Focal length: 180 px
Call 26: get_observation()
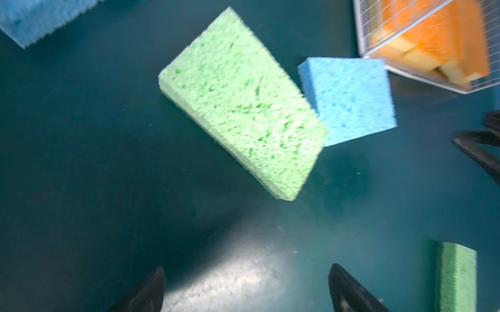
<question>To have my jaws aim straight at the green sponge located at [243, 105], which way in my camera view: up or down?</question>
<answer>Up.</answer>
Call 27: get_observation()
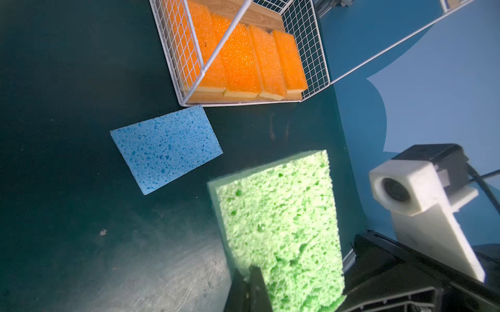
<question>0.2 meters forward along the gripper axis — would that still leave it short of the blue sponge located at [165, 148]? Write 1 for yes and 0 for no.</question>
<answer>0</answer>
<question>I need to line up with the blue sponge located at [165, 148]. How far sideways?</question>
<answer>0.100 meters left.</answer>
